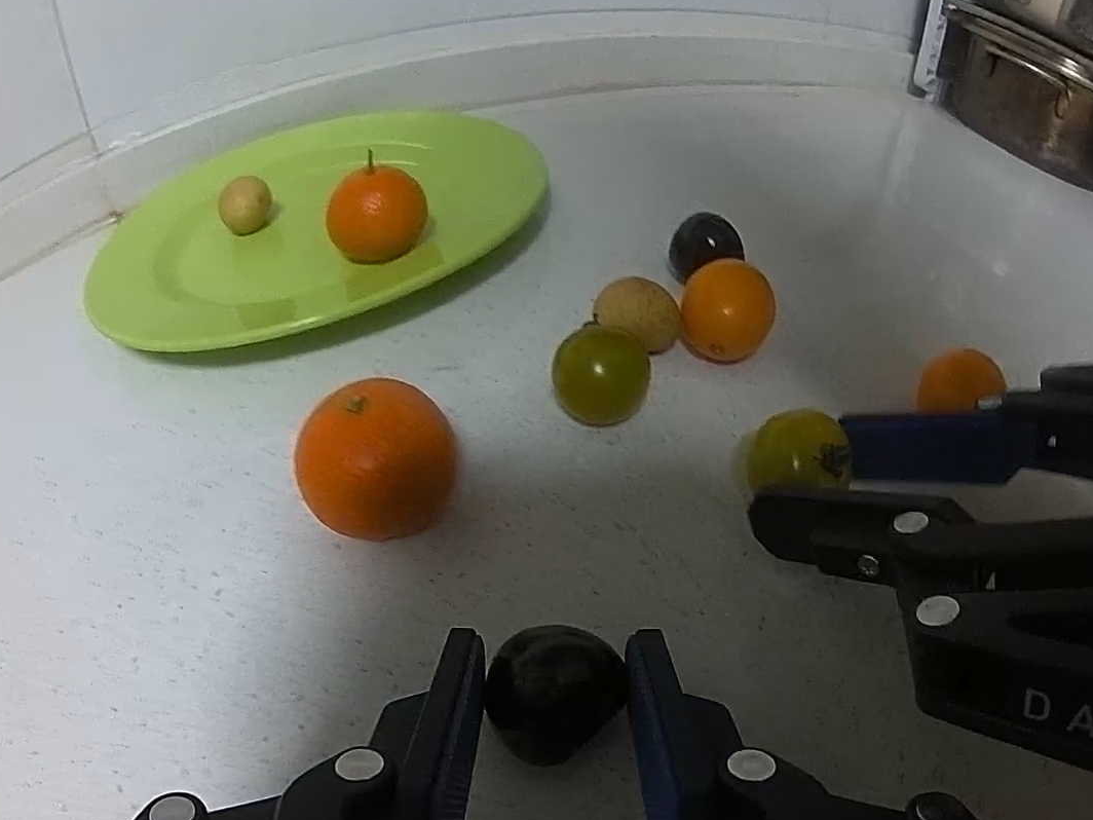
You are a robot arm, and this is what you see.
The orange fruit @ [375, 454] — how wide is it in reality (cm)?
I'd say 3.9 cm.
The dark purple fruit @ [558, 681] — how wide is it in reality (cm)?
I'd say 2.6 cm.
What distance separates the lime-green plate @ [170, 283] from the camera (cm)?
Depth: 22.6 cm.
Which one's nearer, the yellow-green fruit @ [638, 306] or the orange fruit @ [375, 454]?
Should be the orange fruit.
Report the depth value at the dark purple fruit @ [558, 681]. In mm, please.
About 107 mm.
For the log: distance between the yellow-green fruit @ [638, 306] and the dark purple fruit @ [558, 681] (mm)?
Straight line: 121 mm.
